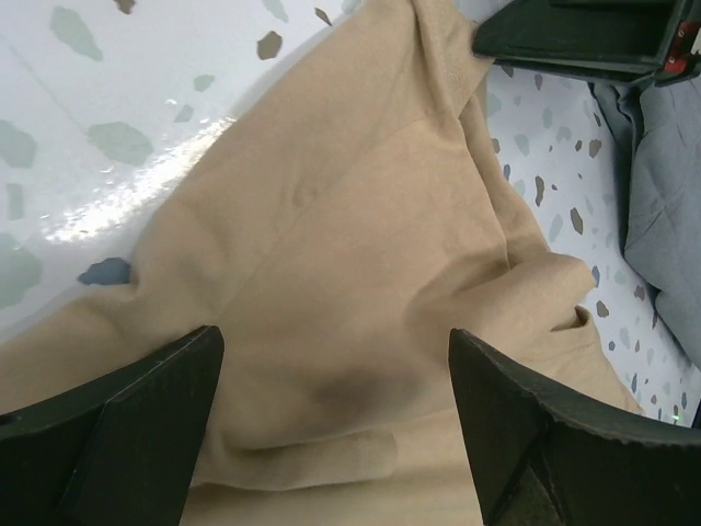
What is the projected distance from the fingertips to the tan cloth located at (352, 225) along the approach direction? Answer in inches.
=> 2.0 inches.
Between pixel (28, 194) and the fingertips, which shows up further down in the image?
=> The fingertips.
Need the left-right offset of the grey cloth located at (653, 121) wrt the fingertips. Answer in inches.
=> 8.5 inches to the right.
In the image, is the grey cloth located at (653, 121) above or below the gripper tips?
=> Above.
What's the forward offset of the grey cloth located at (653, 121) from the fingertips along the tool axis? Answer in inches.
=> 7.4 inches.
